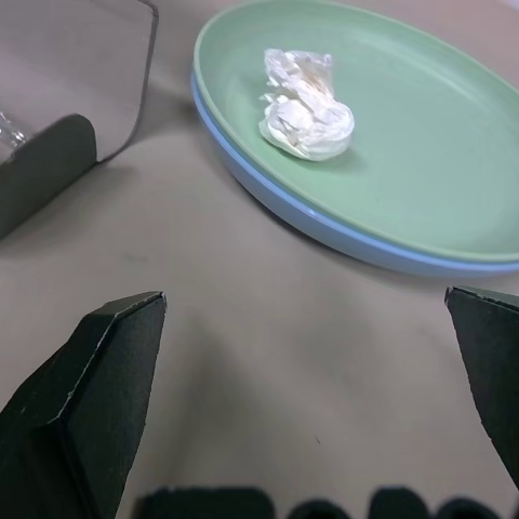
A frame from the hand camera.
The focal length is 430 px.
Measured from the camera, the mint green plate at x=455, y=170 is 7.6 in away.
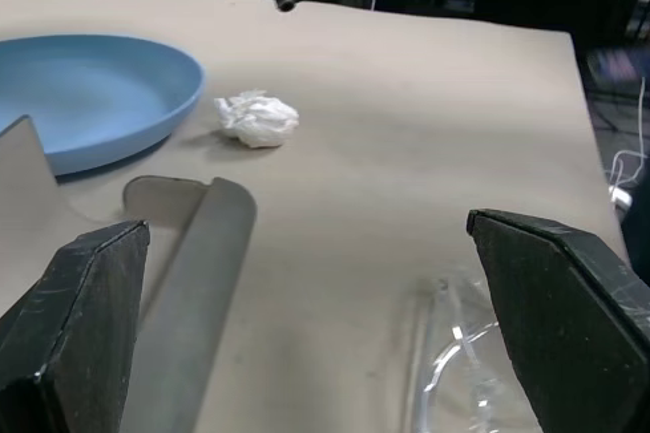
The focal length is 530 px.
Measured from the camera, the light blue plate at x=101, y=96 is 13.7 in away.
